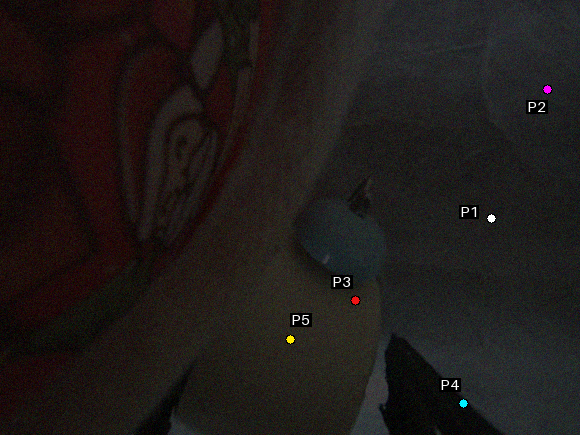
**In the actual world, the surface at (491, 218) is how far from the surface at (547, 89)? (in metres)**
The surface at (491, 218) and the surface at (547, 89) are 0.078 m apart.

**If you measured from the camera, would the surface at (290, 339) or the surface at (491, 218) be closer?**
Between the surface at (290, 339) and the surface at (491, 218), the one that comes first in depth is the surface at (290, 339).

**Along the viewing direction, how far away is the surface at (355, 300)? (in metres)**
In camera coordinates, the surface at (355, 300) has a depth of 0.084 m.

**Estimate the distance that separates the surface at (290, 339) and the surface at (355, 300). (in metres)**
Going straight from the surface at (290, 339) to the surface at (355, 300) covers 0.026 m.

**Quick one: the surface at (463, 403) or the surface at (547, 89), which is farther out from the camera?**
Of the surface at (547, 89) and the surface at (463, 403), the more remote from the camera is the surface at (547, 89).

